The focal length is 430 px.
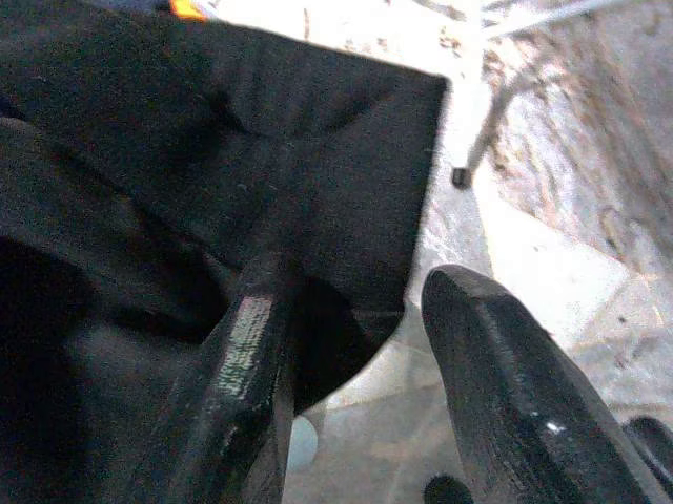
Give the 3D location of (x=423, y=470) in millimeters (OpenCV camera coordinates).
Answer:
(123, 321, 631)

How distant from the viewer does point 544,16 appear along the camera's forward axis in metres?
0.693

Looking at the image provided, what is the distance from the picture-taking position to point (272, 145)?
114 millimetres

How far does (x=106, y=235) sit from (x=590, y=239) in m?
0.751

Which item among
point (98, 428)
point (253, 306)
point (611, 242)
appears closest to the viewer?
point (253, 306)

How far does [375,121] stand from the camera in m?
0.095

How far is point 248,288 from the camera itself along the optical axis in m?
0.077

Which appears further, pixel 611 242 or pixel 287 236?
pixel 611 242

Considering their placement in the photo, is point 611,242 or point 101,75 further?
point 611,242

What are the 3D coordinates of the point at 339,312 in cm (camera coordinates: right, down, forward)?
(0.0, 1.4, 10.3)

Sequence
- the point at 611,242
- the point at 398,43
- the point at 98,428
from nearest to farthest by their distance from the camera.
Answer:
the point at 98,428 → the point at 611,242 → the point at 398,43

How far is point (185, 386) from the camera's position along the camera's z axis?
2.41 inches

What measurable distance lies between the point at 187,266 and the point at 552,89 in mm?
873

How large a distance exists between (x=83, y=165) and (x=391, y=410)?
2.109 ft

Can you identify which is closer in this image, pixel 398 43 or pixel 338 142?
pixel 338 142

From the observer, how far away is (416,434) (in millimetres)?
648

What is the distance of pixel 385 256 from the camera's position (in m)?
0.099

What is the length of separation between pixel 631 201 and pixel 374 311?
2.516 ft

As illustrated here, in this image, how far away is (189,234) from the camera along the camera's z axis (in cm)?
10.8

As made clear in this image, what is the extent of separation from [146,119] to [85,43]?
0.066 ft

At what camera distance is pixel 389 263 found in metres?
0.099

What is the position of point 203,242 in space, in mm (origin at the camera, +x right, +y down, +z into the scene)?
(-35, -3, 109)

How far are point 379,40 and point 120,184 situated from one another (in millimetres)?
942
